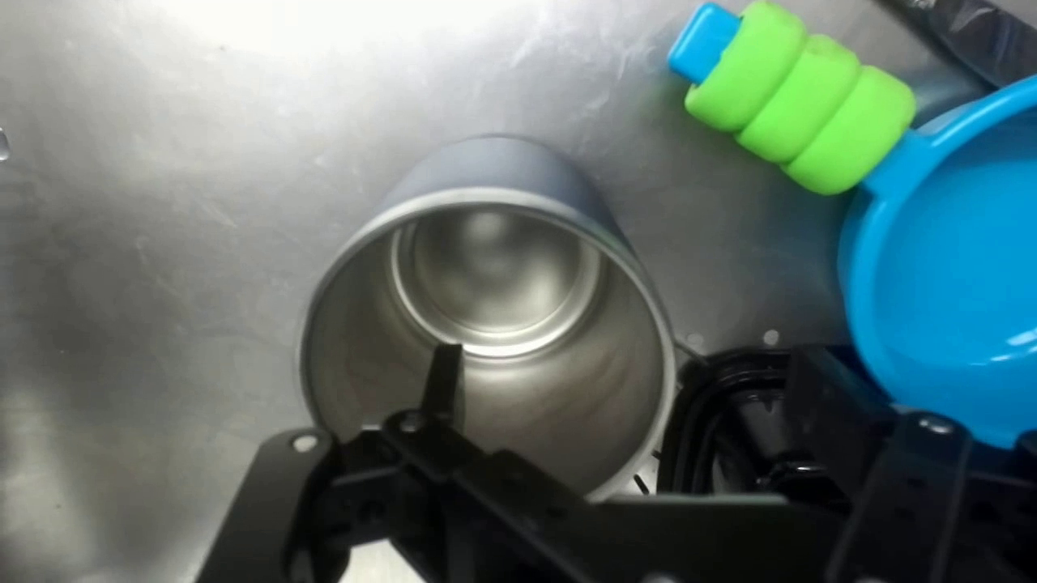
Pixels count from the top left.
The direct distance between the black tray at <704, 406> and the bright blue bowl at <965, 234> works out to 11.1 centimeters.
From the viewpoint of this photo, the green handle at <802, 106> is 16.1 centimeters away.
The bright blue bowl at <965, 234> sits 21.5 centimeters from the camera.
Judging from the image, the green handle at <802, 106> is about 5.3 centimeters long.
